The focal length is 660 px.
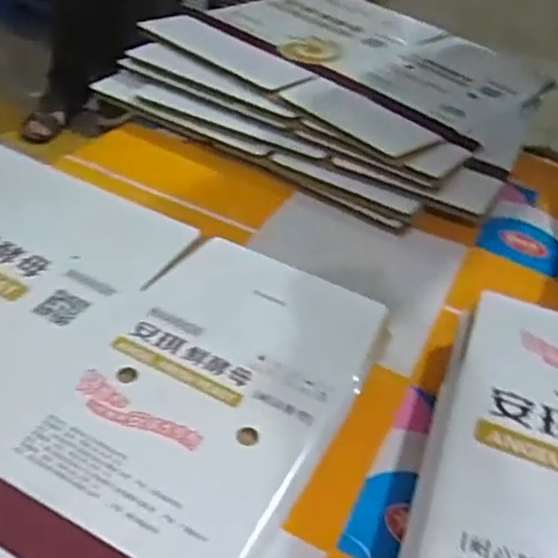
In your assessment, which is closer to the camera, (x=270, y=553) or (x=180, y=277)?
(x=270, y=553)

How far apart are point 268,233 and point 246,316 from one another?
241 mm

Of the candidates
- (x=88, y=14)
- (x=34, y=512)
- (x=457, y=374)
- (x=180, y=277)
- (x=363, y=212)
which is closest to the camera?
(x=34, y=512)

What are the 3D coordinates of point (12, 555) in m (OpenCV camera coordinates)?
(-0.197, 0.204, 0.486)

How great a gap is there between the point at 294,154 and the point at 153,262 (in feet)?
1.199

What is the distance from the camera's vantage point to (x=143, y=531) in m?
0.509

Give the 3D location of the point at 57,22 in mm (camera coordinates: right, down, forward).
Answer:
(-636, -739, 1872)

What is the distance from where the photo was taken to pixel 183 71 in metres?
1.138

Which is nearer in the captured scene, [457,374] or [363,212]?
[457,374]

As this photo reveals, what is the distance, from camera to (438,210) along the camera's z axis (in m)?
0.969

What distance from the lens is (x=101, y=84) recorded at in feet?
3.748

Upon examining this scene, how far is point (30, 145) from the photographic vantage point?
1.778 m

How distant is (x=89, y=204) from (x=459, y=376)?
1.640 feet

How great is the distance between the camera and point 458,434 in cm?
59.8

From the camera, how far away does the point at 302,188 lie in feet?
3.341

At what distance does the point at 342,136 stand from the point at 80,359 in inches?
22.00

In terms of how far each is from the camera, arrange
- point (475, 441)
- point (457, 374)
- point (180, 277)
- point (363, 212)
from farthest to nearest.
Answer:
point (363, 212) → point (180, 277) → point (457, 374) → point (475, 441)

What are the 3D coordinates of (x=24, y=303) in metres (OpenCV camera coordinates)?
(-0.270, 0.026, 0.696)

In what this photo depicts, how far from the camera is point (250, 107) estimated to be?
3.519ft

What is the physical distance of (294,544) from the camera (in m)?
0.568

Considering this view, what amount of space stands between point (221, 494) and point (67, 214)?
1.444 feet

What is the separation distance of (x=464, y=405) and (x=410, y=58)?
849 millimetres

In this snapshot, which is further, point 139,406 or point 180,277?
point 180,277
